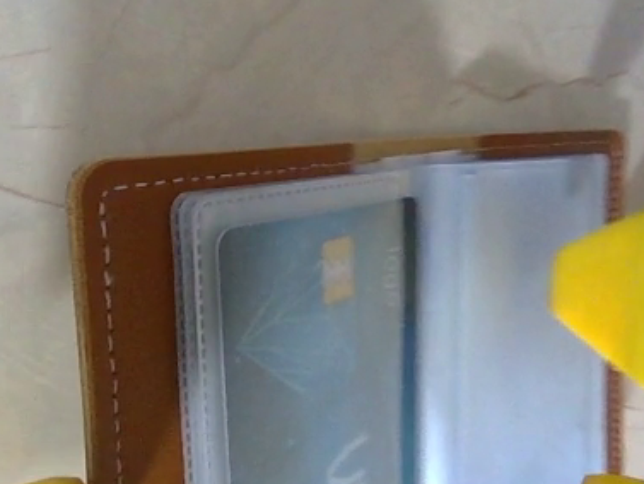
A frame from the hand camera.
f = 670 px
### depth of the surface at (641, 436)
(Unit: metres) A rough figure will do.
The camera is 0.22 metres from the surface at (641, 436).

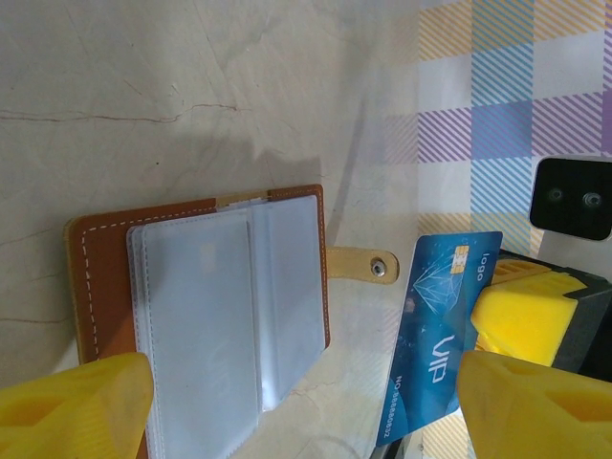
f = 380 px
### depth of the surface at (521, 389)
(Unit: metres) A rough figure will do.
The camera is 0.07 metres from the surface at (521, 389).

